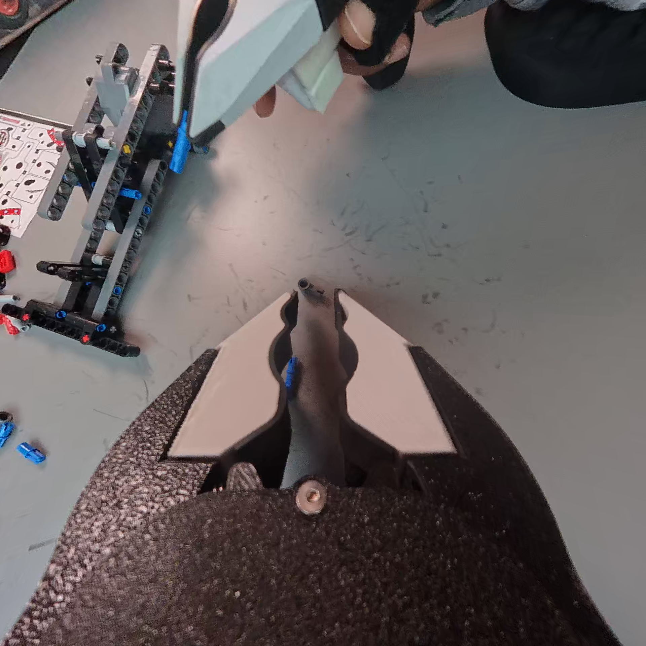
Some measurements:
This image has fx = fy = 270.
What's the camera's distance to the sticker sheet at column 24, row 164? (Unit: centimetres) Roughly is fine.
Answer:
The depth is 23 centimetres.
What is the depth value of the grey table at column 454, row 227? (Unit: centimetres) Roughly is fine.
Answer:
Roughly 16 centimetres.
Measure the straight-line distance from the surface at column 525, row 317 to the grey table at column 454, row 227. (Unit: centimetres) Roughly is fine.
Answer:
That's roughly 6 centimetres.
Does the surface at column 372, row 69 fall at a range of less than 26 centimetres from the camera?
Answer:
Yes.
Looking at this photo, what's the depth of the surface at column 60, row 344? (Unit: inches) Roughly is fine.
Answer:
I'd estimate 7 inches.
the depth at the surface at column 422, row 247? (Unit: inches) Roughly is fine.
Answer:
It's about 6 inches away.
